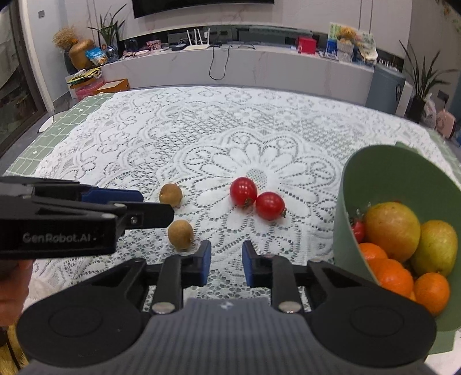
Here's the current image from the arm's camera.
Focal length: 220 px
Q: In the photo, is the small brown fruit at (180,231) further right or further left than the red tomato at (269,203)?
Options: left | right
A: left
Q: I need the small brown fruit at (180,231) at the yellow fruit at (392,228). Do I move it left or right in the picture?
Options: left | right
A: right
Q: In the picture, would the green container at (381,173) be moved right or left to get to the small brown fruit at (180,231)?
Options: right | left
A: left
Q: In this gripper camera view, is the red tomato at (269,203) too wide to fit between fingers that open to 6.4 cm?
Options: Yes | No
A: No
